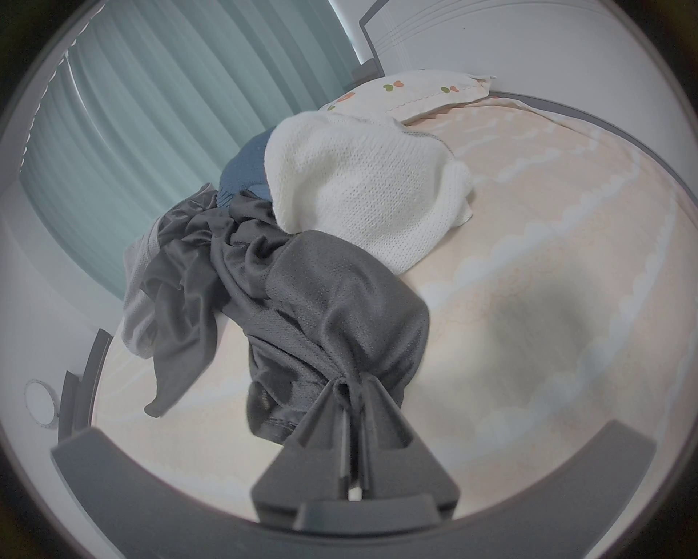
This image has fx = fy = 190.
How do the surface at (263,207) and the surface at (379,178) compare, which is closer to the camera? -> the surface at (379,178)
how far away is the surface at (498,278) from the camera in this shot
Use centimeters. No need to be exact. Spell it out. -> nine centimetres
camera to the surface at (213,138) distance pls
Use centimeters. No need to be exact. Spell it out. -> eighty-five centimetres
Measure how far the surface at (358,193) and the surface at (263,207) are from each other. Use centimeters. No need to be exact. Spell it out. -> ten centimetres
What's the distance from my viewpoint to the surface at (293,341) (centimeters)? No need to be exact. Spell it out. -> ten centimetres
